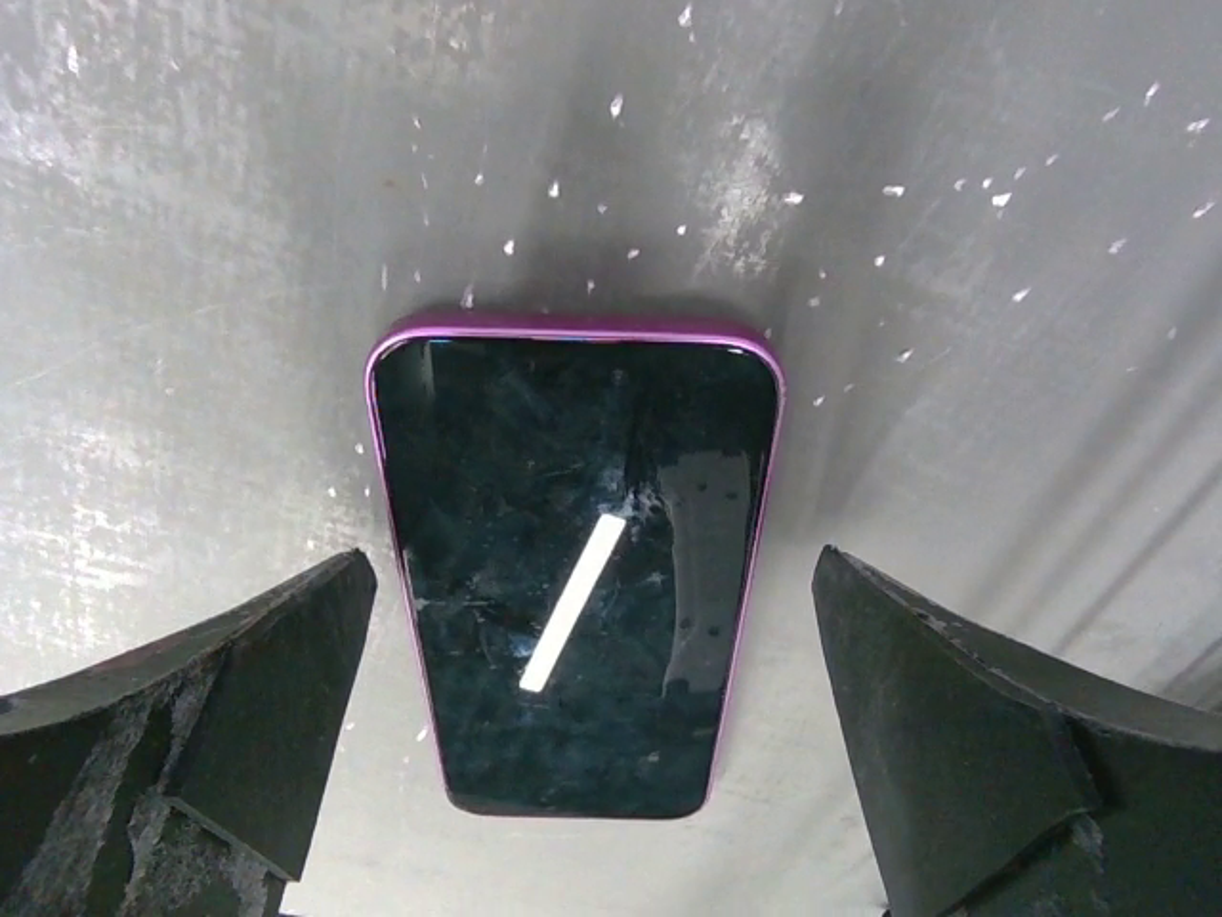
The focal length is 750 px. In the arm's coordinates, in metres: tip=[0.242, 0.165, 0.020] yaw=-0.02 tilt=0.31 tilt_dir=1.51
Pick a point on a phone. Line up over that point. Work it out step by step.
Phone: at (575, 562)
Going straight down, the gripper lands at: (592, 566)
Error right in the picture ≈ -0.004 m
Error up in the picture ≈ 0.001 m
Picture right, in the arm's axes = (cos(yaw), sin(yaw)) = (cos(-0.02), sin(-0.02)) = (1.000, -0.020)
Picture up, in the arm's axes = (-sin(yaw), cos(yaw)) = (0.020, 1.000)
Move = error right * picture right + error up * picture up = -0.004 * (1.000, -0.020) + 0.001 * (0.020, 1.000) = (-0.004, 0.001) m
New position = tip + move = (0.242, 0.165) + (-0.004, 0.001) = (0.238, 0.166) m
Distance to move = sqrt((-0.004)^2 + 0.001^2) = 0.004 m
Lined up before the move (within 0.02 m)? 0.004 < 0.02, so yes
